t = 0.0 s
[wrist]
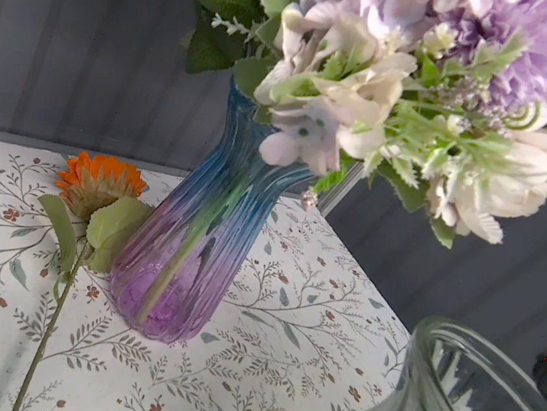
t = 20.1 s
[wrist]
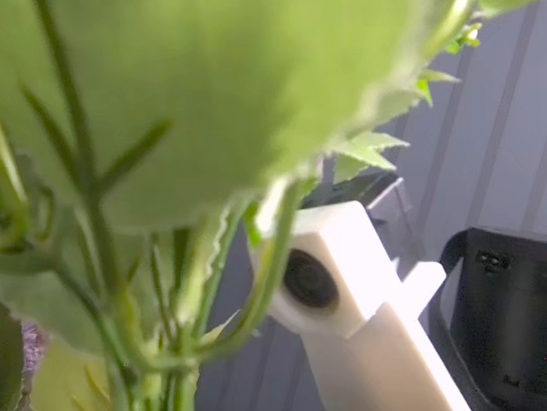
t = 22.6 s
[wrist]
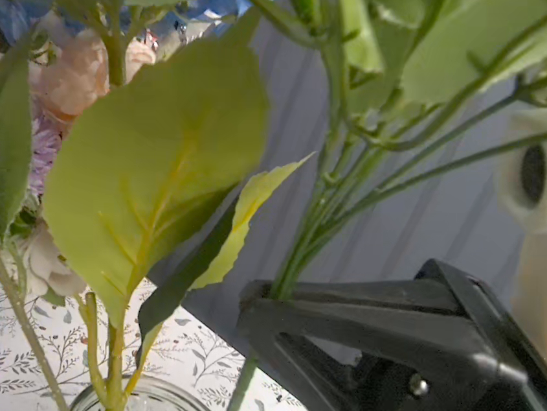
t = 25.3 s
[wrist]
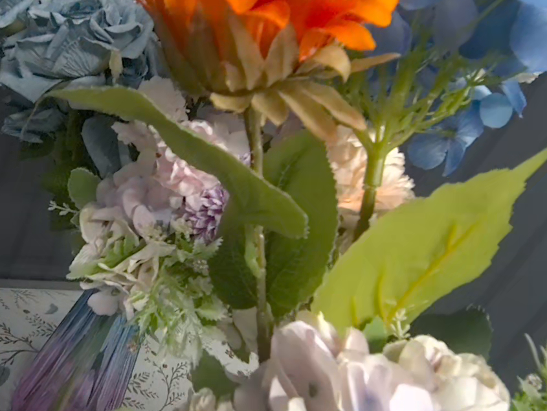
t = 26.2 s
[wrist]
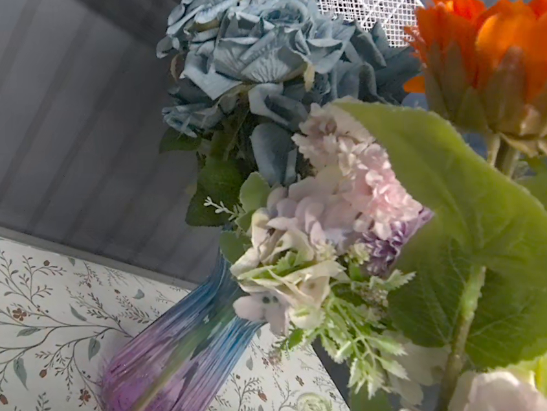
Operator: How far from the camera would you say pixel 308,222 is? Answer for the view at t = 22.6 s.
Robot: ~16.4 cm
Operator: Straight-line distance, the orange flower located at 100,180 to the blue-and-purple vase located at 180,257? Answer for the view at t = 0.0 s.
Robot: ~11.8 cm
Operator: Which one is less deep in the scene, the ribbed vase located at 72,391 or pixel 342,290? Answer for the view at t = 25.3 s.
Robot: Pixel 342,290
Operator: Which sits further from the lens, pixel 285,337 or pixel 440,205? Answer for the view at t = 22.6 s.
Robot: Pixel 440,205
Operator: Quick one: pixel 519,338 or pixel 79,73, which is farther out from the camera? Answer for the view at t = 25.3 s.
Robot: Pixel 519,338
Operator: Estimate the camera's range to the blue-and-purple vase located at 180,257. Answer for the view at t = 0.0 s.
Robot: ~35.3 cm
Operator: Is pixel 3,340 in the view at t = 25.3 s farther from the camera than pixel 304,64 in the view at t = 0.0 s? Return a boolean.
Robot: True
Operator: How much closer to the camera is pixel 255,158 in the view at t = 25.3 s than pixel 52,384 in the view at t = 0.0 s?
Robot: 13.0 cm
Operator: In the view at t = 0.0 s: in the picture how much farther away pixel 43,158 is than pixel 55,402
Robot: ~16.5 cm
